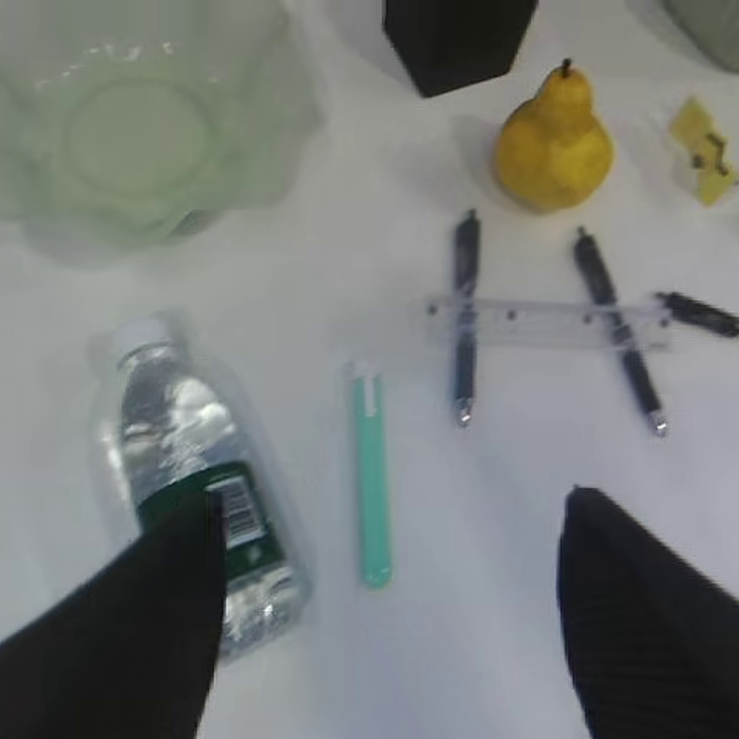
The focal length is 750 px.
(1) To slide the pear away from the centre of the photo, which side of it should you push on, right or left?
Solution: left
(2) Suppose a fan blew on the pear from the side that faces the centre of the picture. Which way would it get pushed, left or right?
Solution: right
